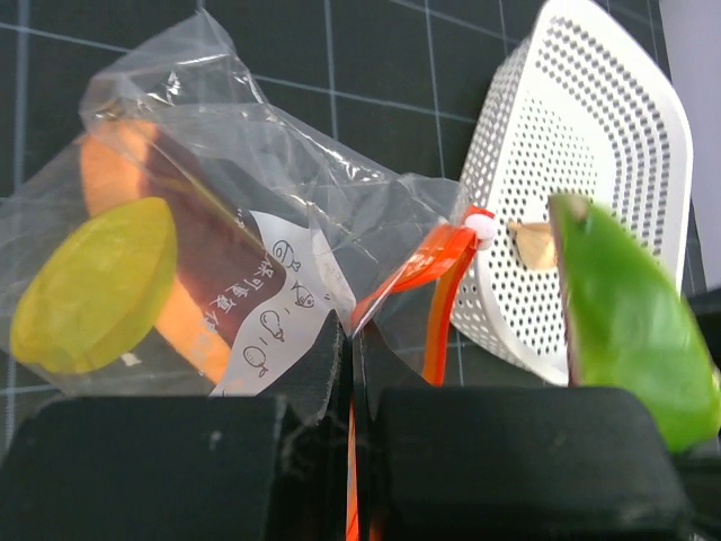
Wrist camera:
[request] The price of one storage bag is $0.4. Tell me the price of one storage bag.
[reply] One storage bag costs $0.4.
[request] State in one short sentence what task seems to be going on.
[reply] A gripper seems to be opening or closing a clear zip bag.
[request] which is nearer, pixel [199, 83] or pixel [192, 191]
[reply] pixel [192, 191]
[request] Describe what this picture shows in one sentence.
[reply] A dark gripper holds the edge of a clear zip bag with an orange seal and colourful items inside, next to a white perforated basket and a blurry green object, on a dark surface with a grid of lines.
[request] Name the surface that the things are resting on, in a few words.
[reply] A dark surface with light grid lines.
